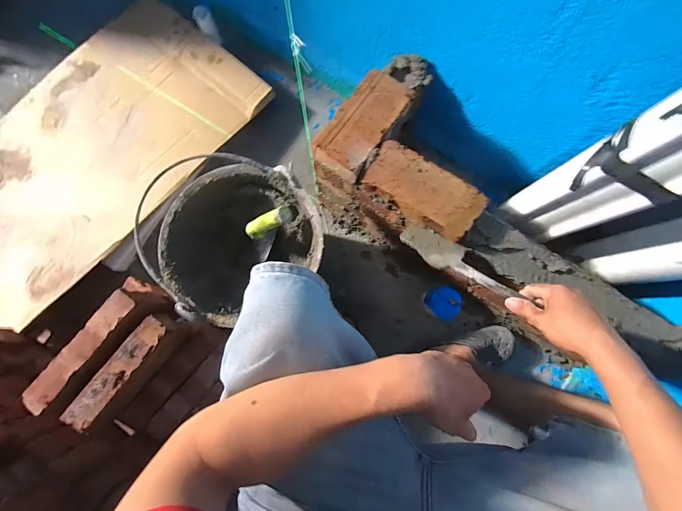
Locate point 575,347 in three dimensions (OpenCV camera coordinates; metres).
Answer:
(0.295, 0.116, 0.381)

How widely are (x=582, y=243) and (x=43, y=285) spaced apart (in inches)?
50.49

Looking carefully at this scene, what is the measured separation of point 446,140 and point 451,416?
0.75m

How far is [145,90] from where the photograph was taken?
2.742 ft

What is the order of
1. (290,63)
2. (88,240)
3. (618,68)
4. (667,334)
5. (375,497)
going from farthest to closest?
(290,63) > (88,240) > (667,334) > (618,68) > (375,497)

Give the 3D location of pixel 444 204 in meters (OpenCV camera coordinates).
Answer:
(0.190, -0.094, 0.559)

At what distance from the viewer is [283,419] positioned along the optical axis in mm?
280

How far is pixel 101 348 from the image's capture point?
0.49 meters

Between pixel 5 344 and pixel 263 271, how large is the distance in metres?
0.66

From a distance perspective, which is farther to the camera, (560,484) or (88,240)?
(88,240)

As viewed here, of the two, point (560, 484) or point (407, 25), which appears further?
point (407, 25)

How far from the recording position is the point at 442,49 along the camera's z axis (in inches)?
24.03

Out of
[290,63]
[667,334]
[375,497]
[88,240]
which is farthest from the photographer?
[290,63]

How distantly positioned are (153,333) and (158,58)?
0.81 metres

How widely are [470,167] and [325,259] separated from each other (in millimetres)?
476

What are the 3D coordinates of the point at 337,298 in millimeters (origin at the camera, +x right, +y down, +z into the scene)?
(-8, 109, 768)

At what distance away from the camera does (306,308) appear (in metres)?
0.34

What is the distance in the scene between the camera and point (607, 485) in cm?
36.2

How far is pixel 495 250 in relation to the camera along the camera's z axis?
0.59 meters

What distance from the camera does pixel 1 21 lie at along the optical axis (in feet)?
3.13

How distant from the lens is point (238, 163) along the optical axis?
589mm

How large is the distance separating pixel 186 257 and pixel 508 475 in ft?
2.10

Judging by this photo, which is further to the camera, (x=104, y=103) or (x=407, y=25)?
(x=104, y=103)
